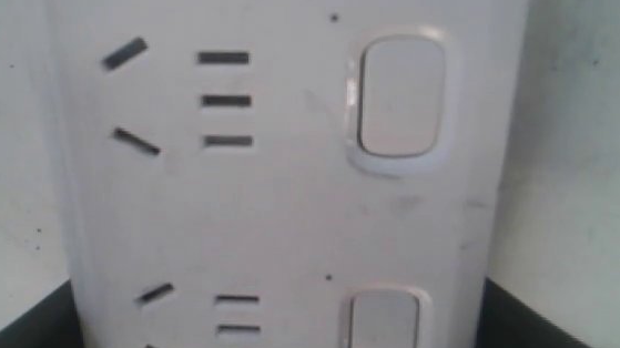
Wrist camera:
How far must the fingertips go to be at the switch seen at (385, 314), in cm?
4 cm.

